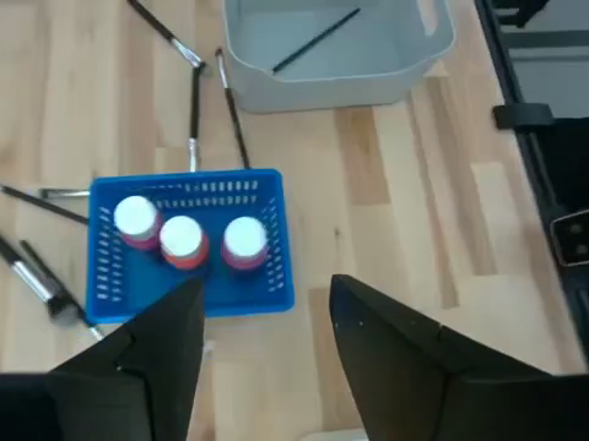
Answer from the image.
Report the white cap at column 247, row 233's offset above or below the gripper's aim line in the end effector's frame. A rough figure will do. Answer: 0.04 metres down.
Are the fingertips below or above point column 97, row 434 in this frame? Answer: Above.
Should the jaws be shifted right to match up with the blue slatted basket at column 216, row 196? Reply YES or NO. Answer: NO
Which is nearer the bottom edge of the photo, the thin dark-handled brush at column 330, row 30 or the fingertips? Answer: The fingertips.
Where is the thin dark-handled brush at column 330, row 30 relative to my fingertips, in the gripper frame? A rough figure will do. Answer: 0.09 metres right; 0.11 metres up; 0.38 metres forward.
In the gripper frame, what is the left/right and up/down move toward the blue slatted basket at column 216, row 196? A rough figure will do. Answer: 0.03 metres left; 0.04 metres down.
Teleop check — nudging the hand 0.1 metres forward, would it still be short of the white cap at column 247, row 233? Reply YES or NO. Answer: YES
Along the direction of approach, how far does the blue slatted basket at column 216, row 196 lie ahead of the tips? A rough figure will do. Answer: Approximately 0.24 metres.
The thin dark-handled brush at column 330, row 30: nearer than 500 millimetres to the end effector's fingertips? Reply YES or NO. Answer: YES
